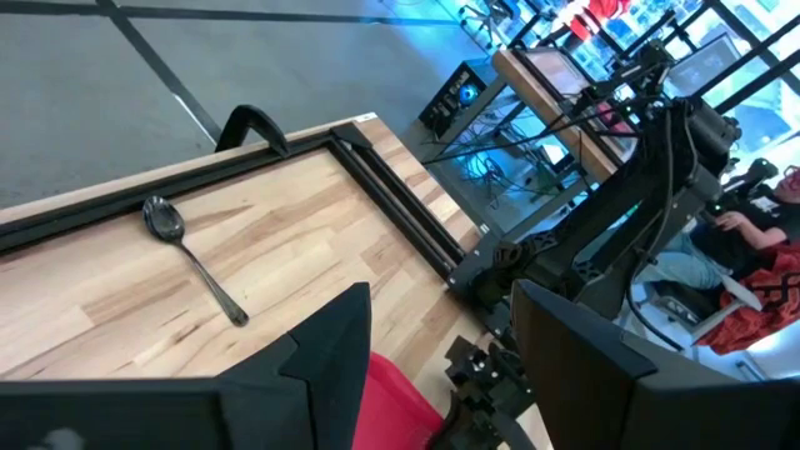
Query: How far ahead of the fingertips is the dark spoon seen at (163, 216), measured along the gripper's pointing direction?
Result: About 322 mm along the axis.
Query: left or right to line up w/ the dark spoon seen at (163, 216)?
Result: Left, that's it.
